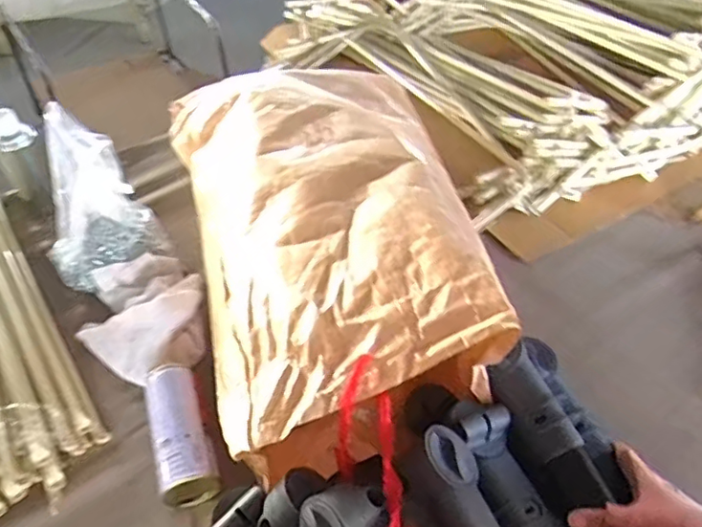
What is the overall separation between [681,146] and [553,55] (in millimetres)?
370

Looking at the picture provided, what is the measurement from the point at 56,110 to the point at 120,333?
1.010ft

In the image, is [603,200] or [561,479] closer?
[561,479]

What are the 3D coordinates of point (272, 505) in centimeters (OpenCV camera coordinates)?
(-7.9, 24.0, 57.5)

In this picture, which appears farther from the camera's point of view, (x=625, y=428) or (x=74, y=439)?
(x=625, y=428)

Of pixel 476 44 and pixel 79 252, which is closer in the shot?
pixel 79 252

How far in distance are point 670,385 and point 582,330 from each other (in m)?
0.128

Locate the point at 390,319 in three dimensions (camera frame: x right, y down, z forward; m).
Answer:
(0.038, 0.054, 0.557)

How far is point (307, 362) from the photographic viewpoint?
1.898 ft

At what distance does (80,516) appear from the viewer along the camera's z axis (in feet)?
2.132

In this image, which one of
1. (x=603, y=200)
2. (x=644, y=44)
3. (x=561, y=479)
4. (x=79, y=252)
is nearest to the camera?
(x=561, y=479)

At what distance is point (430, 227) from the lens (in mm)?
618

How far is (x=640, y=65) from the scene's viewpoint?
3.750 feet

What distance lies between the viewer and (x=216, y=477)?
2.114 feet

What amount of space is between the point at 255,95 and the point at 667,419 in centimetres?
71.2

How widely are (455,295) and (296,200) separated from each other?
0.239 m

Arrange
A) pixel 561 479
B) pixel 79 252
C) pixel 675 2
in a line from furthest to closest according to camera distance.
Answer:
pixel 675 2
pixel 79 252
pixel 561 479

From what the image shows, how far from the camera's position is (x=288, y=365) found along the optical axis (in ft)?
1.926

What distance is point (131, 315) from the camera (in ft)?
2.609

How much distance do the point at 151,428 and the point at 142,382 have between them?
83 mm

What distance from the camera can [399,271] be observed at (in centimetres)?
58.6

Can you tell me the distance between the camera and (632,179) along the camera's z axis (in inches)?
41.03

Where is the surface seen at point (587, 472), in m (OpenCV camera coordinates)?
(0.234, 0.207, 0.580)
